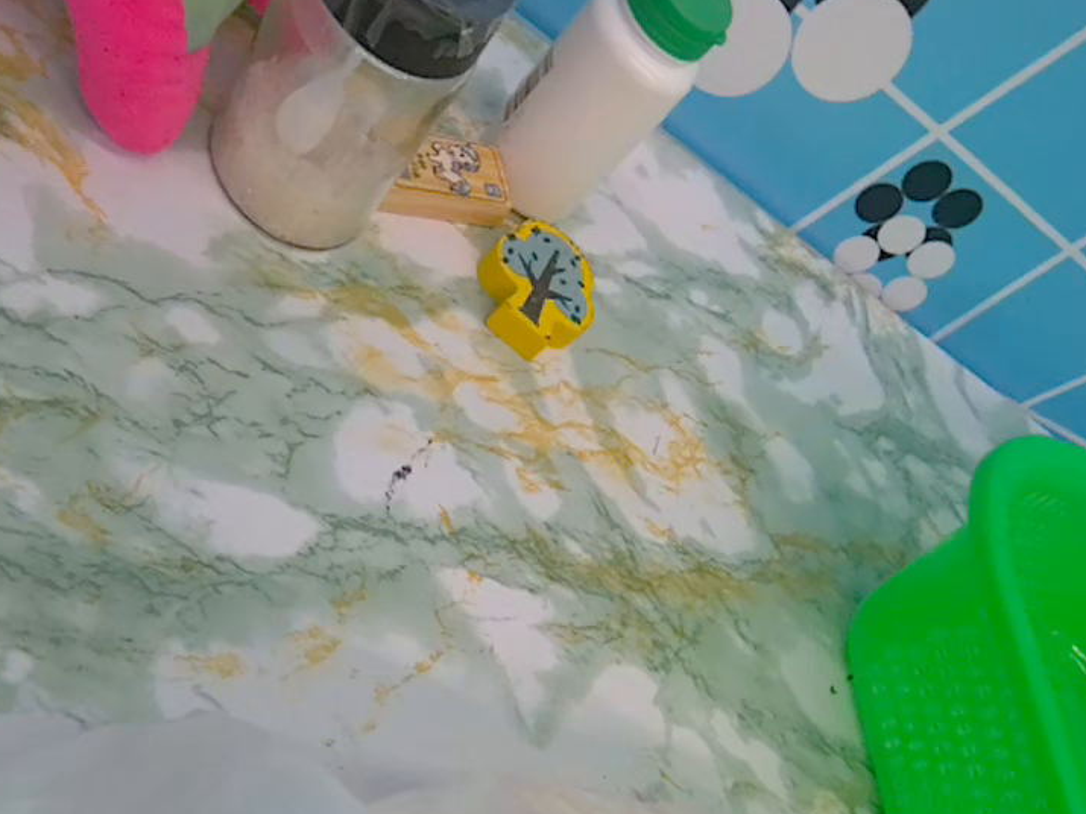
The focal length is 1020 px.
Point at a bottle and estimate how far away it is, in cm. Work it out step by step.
Pixel: (615, 72)
Edges: (558, 39), (660, 121)
Apparent size = √((660 - 558)² + (121 - 39)²) = 131 px
Actual size ≈ 4.9 cm
Depth = focal length · actual size / apparent size = 1020 · 4.9 / 131 = 38.2 cm
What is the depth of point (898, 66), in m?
0.516
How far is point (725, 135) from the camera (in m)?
0.564
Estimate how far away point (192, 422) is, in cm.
33.1
